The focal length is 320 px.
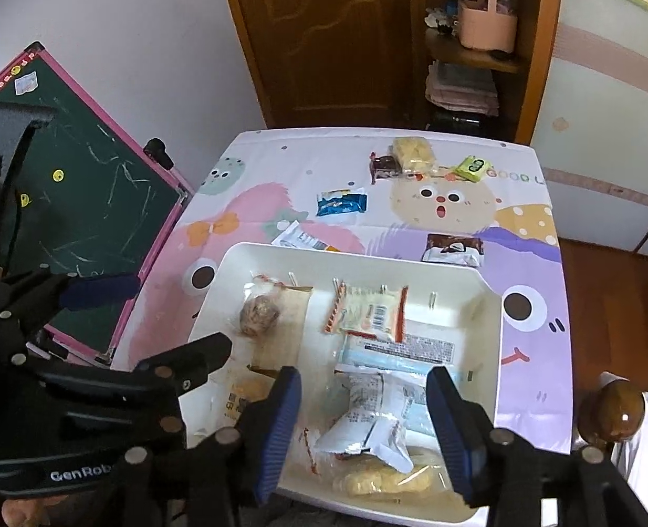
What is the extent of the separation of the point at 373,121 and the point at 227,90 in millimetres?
802

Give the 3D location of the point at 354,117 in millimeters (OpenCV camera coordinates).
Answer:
(151, -813, 1656)

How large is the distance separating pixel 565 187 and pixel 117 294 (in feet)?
4.251

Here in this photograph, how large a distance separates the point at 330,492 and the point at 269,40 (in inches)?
70.46

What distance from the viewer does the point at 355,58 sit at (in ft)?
4.447

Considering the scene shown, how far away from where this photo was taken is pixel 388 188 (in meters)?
0.514

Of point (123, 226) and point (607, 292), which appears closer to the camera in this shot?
point (123, 226)

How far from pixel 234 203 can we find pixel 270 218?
95mm

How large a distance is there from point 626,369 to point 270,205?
4.399 feet

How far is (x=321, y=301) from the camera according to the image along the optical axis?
0.408 metres

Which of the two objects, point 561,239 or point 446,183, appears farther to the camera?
point 561,239

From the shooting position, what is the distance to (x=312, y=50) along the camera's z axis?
1367mm

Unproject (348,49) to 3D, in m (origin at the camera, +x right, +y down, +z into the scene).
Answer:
(0.085, -1.055, 1.320)

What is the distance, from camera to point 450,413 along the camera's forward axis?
0.083 metres

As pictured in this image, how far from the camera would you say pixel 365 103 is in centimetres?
156.9

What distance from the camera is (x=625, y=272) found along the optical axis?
0.970 meters

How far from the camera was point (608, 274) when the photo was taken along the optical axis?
98.6 centimetres

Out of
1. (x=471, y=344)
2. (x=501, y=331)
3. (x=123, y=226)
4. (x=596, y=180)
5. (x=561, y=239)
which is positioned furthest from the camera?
(x=561, y=239)

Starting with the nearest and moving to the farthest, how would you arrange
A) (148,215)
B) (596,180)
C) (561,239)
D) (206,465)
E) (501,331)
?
1. (206,465)
2. (501,331)
3. (148,215)
4. (596,180)
5. (561,239)

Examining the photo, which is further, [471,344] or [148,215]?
[148,215]

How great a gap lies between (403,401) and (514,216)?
35.5cm

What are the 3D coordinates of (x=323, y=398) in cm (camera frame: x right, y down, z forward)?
(-0.3, 14.9, 33.5)

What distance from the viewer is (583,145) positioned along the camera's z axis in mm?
754
